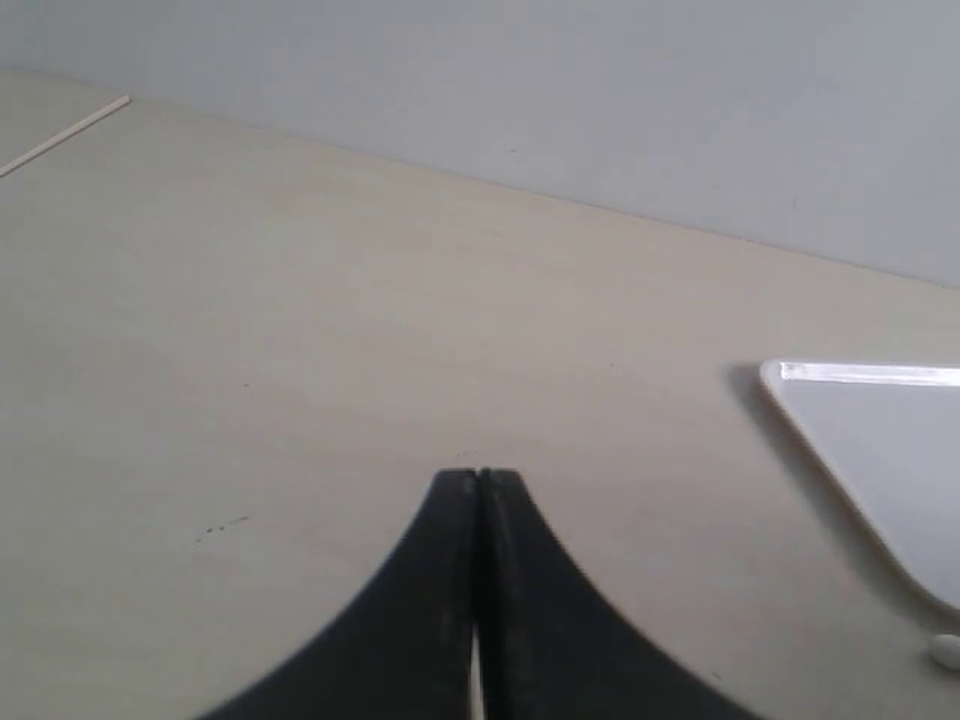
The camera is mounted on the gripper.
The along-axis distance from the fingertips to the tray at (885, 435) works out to 30.5 cm.
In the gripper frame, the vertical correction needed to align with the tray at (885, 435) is 15.2 cm down.
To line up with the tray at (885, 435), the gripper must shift right.
